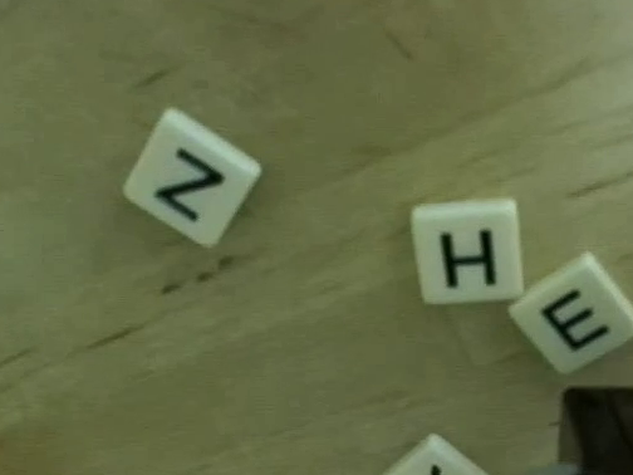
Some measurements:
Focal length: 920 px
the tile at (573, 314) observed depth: 0.171 m
